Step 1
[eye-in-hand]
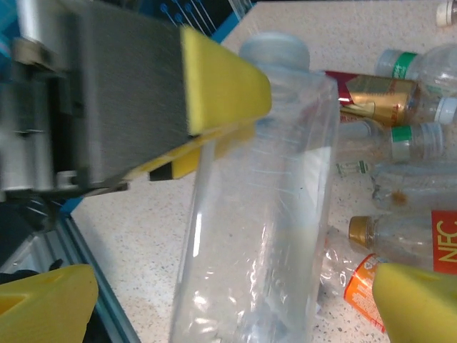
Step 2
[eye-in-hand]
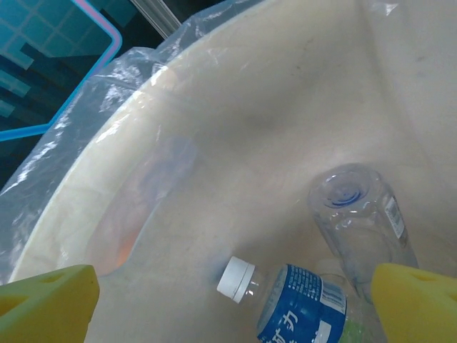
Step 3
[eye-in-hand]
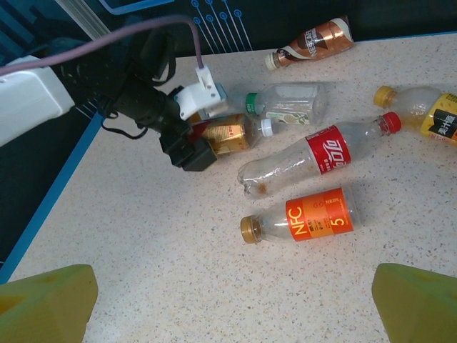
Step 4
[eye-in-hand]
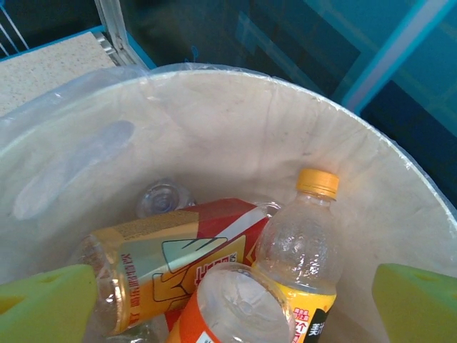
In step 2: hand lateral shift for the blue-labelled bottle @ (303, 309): Right by 5.0 cm
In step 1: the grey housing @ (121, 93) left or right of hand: Left
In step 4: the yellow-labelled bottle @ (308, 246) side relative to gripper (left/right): Right
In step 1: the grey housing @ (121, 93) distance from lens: 9.0 cm
